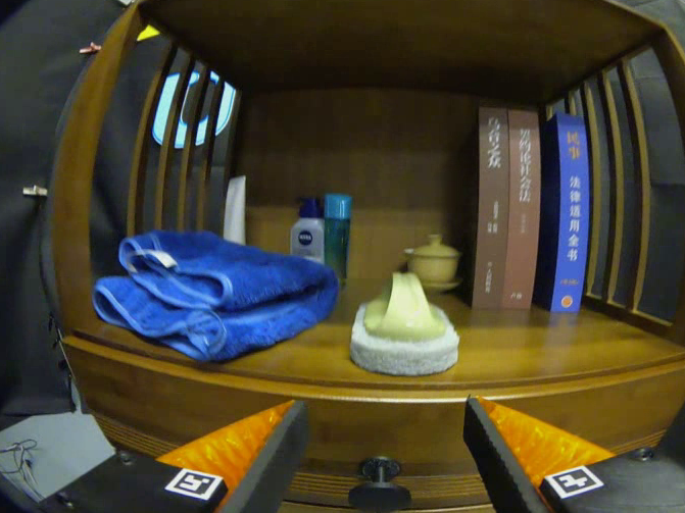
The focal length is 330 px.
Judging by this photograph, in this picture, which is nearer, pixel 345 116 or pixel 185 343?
pixel 185 343

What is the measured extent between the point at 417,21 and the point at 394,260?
39.7 centimetres

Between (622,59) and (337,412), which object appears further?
(622,59)

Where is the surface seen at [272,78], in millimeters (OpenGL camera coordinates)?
(-123, 325, -456)

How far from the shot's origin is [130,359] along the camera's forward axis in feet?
0.64

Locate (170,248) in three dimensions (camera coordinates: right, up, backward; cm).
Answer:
(-16.9, 1.0, -29.9)

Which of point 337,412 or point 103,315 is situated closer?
point 337,412

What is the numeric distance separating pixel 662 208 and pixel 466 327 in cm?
75.2

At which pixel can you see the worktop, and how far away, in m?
(545, 352), 0.209 m

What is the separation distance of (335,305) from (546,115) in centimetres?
50.0

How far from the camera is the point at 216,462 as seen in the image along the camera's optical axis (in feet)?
0.28

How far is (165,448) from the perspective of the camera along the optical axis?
192 millimetres

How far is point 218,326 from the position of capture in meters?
0.20

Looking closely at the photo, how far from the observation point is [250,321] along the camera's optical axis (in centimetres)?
22.8

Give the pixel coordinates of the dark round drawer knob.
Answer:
[378,483]

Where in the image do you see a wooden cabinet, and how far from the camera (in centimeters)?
[137,396], 19.4 centimeters

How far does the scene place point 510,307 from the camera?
344mm

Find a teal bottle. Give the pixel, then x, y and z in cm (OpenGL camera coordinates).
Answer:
(337, 228), at (-0.7, 4.2, -44.4)

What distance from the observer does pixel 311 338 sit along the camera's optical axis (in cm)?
26.0

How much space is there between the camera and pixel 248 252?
335 millimetres

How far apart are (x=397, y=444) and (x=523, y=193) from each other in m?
0.32
